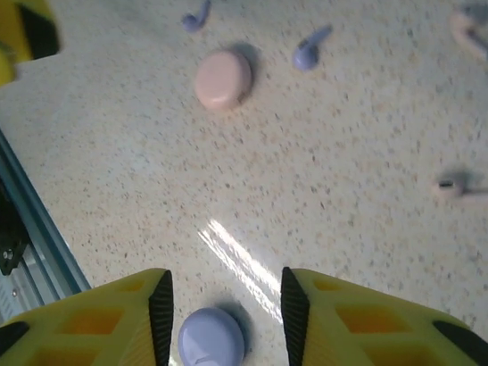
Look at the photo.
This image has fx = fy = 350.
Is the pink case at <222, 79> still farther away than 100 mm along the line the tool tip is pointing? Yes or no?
yes
